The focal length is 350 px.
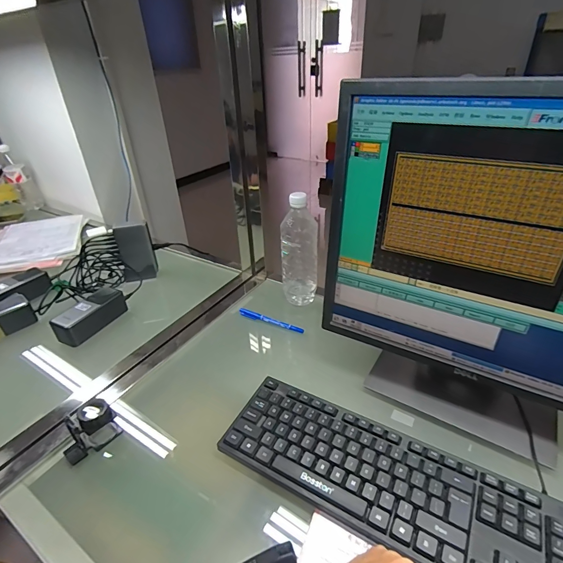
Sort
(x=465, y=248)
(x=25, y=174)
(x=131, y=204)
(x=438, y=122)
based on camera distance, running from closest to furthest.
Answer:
(x=438, y=122), (x=465, y=248), (x=131, y=204), (x=25, y=174)

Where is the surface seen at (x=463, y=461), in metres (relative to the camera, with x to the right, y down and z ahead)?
(0.212, 0.210, 0.405)

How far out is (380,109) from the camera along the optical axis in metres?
0.375

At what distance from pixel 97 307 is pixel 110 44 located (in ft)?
2.768

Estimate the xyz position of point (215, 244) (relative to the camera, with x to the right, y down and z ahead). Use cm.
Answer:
(-29.2, -16.6, 154.1)

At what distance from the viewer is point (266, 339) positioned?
3.104ft

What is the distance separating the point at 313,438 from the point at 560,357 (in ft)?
0.972

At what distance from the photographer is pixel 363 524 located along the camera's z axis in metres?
0.364

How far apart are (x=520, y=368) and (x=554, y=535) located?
0.163 metres

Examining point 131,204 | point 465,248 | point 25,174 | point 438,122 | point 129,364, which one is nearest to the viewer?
point 438,122

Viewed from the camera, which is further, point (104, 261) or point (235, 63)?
point (104, 261)

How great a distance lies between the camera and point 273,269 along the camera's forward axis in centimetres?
82.4

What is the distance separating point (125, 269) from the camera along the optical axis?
2.693 feet

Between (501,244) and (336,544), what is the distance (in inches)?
14.17

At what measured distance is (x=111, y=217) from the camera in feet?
3.847

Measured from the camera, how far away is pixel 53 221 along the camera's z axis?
1.158 metres

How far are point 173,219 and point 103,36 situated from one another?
58.2cm

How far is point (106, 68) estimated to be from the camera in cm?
103.8

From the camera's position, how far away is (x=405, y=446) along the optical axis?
427 millimetres

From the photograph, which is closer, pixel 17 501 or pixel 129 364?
pixel 17 501

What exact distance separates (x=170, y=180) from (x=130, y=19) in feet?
1.611

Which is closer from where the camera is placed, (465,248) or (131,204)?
(465,248)

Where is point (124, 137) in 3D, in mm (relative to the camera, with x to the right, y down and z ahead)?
(-511, -467, 1131)
